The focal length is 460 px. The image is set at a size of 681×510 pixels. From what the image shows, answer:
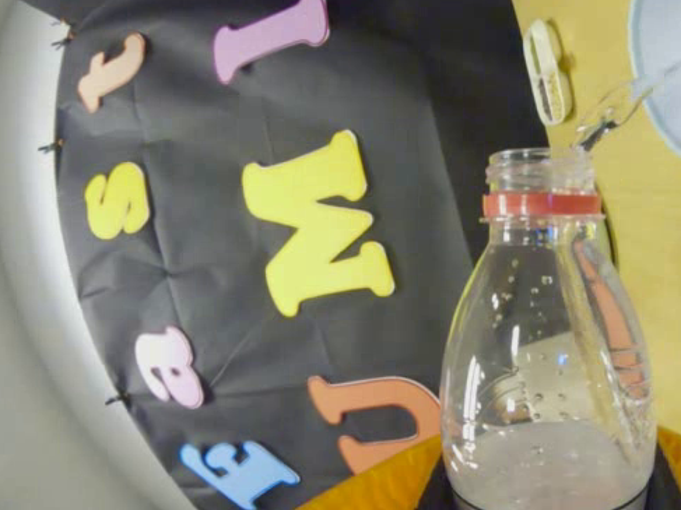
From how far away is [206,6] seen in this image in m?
0.975

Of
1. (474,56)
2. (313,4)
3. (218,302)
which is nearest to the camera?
(474,56)

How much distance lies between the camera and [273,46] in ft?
2.986

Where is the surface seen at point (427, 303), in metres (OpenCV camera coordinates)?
(0.163, 0.106, 0.859)

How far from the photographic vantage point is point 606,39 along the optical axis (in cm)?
30.6

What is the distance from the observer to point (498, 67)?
734mm

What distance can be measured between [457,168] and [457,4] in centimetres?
37.8

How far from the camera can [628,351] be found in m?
0.087

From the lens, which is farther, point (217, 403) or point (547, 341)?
point (217, 403)

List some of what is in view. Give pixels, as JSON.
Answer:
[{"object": "clear plastic bottle", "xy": [551, 410]}]

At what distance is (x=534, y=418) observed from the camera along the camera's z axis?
0.089m

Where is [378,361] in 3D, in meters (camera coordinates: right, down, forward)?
(0.068, 0.248, 0.927)

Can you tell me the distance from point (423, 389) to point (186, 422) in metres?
0.760

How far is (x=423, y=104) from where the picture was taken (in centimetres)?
79.9

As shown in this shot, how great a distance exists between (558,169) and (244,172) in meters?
0.942

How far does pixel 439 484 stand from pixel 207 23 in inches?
46.79

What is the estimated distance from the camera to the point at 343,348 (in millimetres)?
955

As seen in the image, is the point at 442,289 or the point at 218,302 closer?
the point at 442,289
